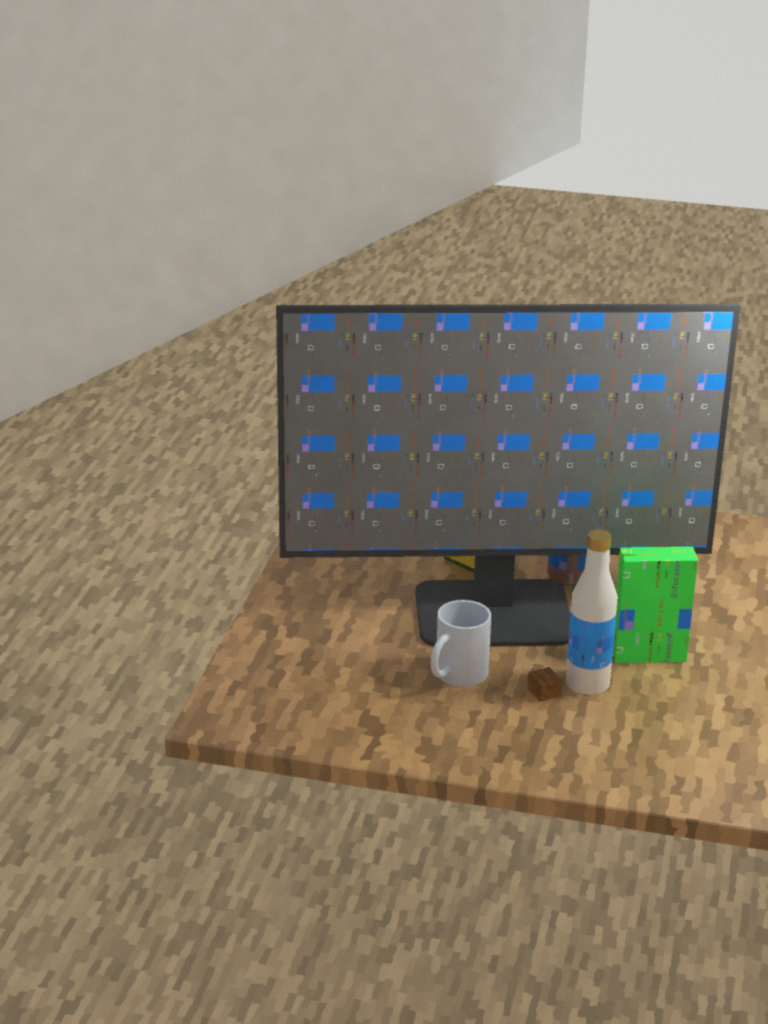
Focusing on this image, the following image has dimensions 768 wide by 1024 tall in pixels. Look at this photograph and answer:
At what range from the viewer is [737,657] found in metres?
2.601

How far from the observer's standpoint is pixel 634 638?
8.415 ft

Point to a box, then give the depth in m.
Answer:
[654, 604], 2.540 m

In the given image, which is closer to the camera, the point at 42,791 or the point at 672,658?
the point at 672,658

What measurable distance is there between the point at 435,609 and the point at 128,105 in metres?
3.058

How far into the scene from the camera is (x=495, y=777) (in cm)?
235.0

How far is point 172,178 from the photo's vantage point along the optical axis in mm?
5579

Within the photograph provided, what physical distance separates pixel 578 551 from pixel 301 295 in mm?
3620

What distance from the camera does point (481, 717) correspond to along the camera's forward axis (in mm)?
2464

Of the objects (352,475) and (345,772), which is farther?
(352,475)

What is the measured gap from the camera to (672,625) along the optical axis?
2.558 meters

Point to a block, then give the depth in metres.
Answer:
[544, 684], 2.488 metres

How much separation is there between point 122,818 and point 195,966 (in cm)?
46.0

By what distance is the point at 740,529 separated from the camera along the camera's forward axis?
292.2 centimetres

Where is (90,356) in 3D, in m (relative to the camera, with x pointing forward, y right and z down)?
(5.511, -0.871, -0.461)

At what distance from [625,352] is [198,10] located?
131.19 inches

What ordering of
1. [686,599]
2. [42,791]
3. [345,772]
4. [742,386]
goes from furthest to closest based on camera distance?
[742,386]
[42,791]
[686,599]
[345,772]

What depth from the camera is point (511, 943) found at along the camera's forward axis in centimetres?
341.7

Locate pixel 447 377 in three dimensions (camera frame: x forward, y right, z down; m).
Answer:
(2.498, 0.085, -0.181)
